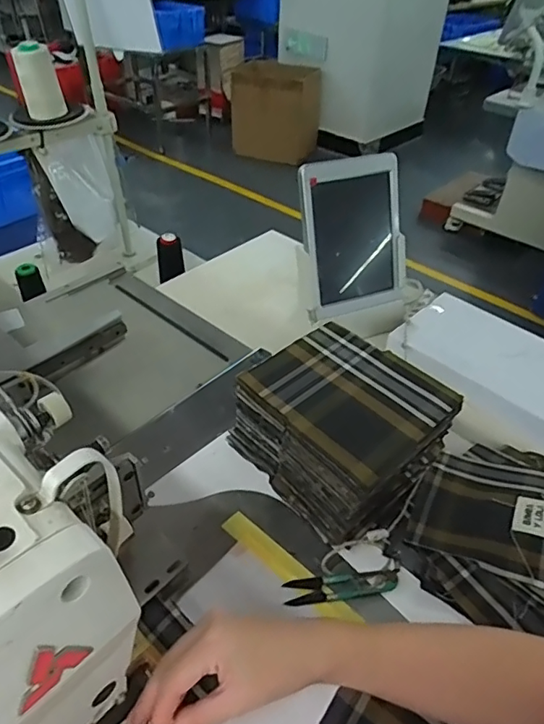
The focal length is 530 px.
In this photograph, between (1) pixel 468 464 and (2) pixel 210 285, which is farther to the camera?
(2) pixel 210 285

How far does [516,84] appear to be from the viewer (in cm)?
219.3

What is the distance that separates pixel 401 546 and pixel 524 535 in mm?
116

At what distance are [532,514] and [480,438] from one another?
16.5cm

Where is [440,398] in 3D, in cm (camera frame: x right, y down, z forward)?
(16.1, 3.5, 50.8)

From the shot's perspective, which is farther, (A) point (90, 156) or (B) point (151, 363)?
(A) point (90, 156)

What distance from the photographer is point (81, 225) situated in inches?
39.21

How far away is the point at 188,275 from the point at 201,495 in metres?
0.420

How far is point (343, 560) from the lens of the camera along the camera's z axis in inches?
20.19

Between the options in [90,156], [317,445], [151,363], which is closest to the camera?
[317,445]

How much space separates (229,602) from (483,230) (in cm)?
264.4

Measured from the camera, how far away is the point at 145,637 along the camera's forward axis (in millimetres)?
446

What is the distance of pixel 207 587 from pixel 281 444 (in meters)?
0.147

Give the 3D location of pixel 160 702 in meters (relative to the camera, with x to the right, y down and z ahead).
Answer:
(-0.074, 0.228, 0.354)

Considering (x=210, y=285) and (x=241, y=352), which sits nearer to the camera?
(x=241, y=352)

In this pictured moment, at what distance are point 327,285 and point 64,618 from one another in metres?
0.561

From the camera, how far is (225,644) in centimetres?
35.8

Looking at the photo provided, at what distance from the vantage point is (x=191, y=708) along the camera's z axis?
36.0 centimetres

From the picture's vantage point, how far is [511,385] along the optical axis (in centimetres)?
67.0

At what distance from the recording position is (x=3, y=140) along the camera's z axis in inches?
33.43

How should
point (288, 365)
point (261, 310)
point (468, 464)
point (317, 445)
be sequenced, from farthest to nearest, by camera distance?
1. point (261, 310)
2. point (468, 464)
3. point (288, 365)
4. point (317, 445)

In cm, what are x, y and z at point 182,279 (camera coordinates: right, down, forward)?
(-14.6, -13.5, 86.4)

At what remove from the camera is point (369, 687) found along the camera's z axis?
38.8cm
